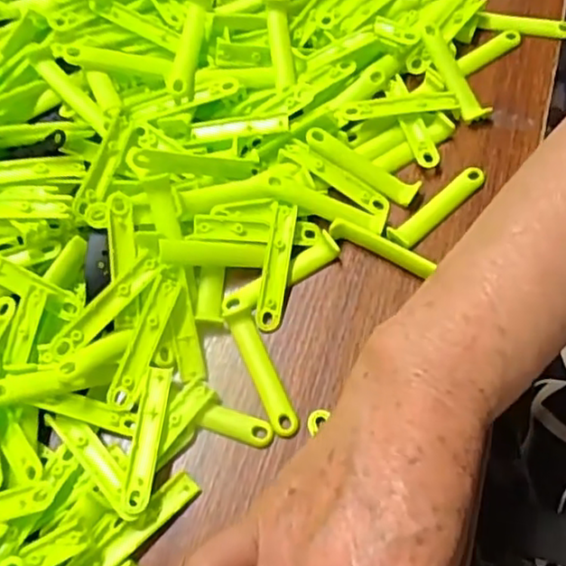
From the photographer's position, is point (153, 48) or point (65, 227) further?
point (153, 48)

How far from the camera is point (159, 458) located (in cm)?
34.1

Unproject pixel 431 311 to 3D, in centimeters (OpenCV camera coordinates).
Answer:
(6.3, 1.2, 28.0)

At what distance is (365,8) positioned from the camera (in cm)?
44.8

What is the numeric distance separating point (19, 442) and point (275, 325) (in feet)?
0.489

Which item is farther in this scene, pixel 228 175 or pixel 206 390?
pixel 228 175

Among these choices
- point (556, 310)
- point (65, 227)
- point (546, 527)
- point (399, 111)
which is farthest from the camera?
point (399, 111)

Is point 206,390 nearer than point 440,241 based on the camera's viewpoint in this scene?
Yes

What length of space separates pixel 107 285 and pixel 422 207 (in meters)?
0.194

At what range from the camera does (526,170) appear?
30.5 cm

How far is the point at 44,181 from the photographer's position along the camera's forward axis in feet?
1.263

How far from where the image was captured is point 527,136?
0.424 metres

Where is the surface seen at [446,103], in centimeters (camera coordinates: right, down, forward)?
(10.5, -11.5, 42.4)

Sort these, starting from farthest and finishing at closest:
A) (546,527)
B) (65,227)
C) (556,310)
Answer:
(65,227) > (546,527) > (556,310)

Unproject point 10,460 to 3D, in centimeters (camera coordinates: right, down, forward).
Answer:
(-13.8, 9.0, 33.2)

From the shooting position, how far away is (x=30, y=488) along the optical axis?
316 millimetres

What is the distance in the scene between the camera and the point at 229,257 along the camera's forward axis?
0.383 metres

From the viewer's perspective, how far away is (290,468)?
28.2cm

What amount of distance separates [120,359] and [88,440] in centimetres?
4.6

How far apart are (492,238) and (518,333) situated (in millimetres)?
44

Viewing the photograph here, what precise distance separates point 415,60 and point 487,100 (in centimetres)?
5.4

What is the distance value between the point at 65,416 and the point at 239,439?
93 millimetres

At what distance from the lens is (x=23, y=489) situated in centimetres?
31.7
